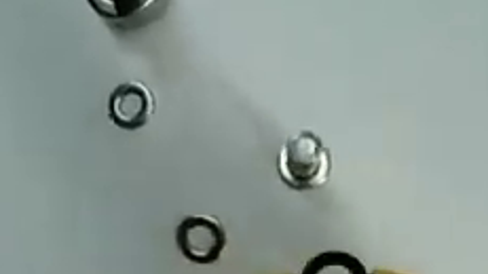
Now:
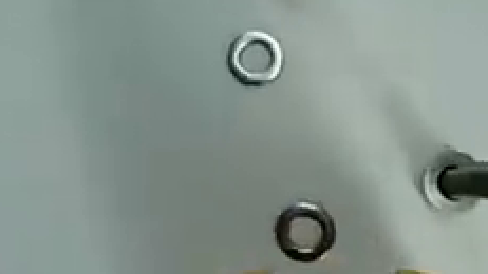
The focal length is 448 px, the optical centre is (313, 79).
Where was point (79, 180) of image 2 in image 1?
[21, 236]
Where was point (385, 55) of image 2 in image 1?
[233, 76]
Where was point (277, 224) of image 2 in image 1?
[178, 236]
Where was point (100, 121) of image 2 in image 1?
[25, 184]
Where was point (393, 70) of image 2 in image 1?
[243, 86]
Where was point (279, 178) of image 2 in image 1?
[170, 197]
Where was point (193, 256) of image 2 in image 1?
out of view
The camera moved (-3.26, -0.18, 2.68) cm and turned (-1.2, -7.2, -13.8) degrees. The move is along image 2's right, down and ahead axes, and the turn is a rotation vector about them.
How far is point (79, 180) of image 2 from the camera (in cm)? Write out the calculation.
Same point in image 1: (21, 236)
Lens distortion: too large to triangulate
Depth ≈ 14.4 cm
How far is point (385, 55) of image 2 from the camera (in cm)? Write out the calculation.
Same point in image 1: (233, 76)
Lens distortion: small
Corrected for the turn = (233, 76) rotated by (1.2, 7.2, 13.8) degrees = (294, 55)
Disparity in x = 294 − 385 = -91 px
Pixels from centre = 294 − 313 = -19 px
Depth = (focal length × move right − pixels from centre × move ahead) ÷ disparity = (448 × (-3.26) − (-19) × 2.68) ÷ (-91) = (-1460.48 − (-50.92)) ÷ (-91) = -1409.56 ÷ (-91) = 15.5 cm
